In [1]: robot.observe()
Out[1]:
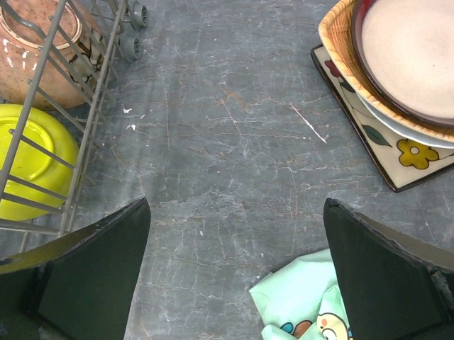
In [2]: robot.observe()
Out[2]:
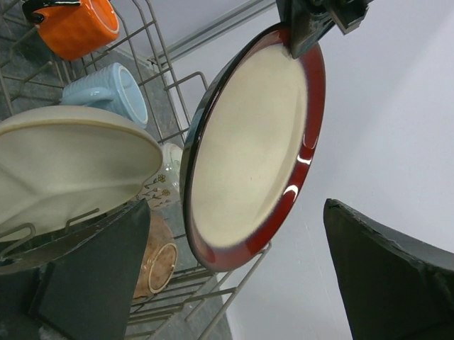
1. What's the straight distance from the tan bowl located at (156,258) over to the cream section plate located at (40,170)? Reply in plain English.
My estimate is 17.9 cm.
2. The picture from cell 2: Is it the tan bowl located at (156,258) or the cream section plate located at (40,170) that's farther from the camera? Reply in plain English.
The farther one is the tan bowl.
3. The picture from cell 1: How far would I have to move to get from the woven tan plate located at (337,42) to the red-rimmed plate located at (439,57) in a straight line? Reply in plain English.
About 12.0 cm.
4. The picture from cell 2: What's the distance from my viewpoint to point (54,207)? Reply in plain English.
About 31.3 cm from the camera.
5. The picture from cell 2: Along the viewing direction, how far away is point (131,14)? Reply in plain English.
Close to 68.3 cm.
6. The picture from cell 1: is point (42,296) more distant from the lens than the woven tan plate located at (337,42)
nope
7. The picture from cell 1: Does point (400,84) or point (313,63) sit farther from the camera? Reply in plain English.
Farther: point (313,63)
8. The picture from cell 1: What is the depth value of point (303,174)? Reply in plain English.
Looks like 36.6 cm.
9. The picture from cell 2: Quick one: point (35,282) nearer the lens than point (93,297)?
yep
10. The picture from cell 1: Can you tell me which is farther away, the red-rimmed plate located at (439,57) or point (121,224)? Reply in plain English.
The more distant is the red-rimmed plate located at (439,57).
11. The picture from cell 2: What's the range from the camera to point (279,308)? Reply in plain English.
Its depth is about 69.3 cm.
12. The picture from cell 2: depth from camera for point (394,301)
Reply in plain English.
Approximately 8.2 cm.
